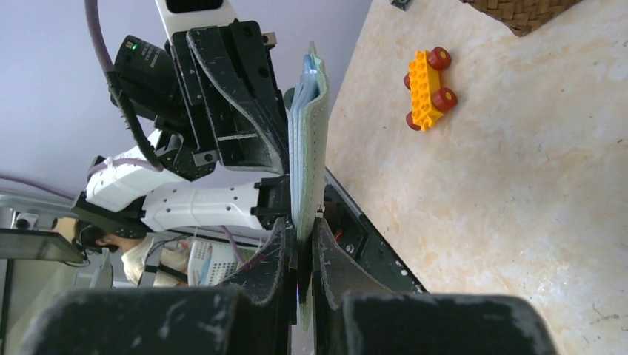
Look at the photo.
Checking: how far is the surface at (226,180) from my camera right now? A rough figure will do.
The camera is 80 centimetres from the surface at (226,180).
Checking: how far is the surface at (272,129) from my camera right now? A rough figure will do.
The camera is 20 centimetres from the surface at (272,129).
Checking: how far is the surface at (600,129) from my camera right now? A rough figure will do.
The camera is 23 centimetres from the surface at (600,129).
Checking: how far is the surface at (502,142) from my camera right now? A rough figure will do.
The camera is 30 centimetres from the surface at (502,142).
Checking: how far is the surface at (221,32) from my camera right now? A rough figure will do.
The camera is 22 centimetres from the surface at (221,32).
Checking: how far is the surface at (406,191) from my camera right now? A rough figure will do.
The camera is 42 centimetres from the surface at (406,191).
